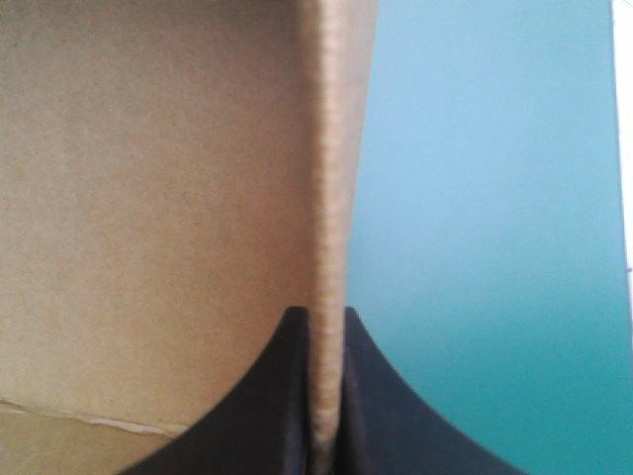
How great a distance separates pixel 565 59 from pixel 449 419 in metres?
0.202

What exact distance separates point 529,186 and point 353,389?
0.216m

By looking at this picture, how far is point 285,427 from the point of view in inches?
2.77

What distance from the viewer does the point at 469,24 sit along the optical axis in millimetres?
253

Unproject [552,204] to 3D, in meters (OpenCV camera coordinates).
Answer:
(0.128, -0.005, 0.266)

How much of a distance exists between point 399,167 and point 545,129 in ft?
0.267

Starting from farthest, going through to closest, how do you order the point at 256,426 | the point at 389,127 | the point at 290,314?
the point at 389,127 > the point at 290,314 > the point at 256,426

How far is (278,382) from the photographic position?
0.084 metres

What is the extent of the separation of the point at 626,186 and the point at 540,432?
14.4cm

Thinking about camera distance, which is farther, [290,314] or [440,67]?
[440,67]

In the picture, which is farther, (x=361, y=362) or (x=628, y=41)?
(x=628, y=41)

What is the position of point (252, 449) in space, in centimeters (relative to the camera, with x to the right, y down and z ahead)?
(-0.8, 3.0, 6.4)

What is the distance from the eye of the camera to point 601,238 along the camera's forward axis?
27.0cm

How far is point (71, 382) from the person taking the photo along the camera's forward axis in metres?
0.202

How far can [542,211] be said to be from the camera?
0.871ft

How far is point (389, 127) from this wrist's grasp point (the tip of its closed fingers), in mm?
157

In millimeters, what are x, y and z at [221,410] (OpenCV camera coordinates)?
(-14, 30, 75)

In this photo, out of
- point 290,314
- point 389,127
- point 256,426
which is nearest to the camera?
point 256,426

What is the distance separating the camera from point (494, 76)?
0.257 metres

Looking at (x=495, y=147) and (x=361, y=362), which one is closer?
(x=361, y=362)

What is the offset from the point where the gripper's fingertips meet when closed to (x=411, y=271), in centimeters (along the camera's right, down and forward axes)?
(5.0, -0.2, 13.9)

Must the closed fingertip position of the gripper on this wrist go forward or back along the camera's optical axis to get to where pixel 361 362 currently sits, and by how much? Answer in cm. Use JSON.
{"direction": "back", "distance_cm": 3.1}

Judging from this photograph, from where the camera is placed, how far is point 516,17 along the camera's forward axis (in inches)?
10.06

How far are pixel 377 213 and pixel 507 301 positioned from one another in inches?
3.44

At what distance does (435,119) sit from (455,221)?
0.180 ft

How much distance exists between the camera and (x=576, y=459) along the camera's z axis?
0.279 metres

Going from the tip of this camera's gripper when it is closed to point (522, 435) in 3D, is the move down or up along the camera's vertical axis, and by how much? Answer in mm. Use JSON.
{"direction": "down", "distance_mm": 91}
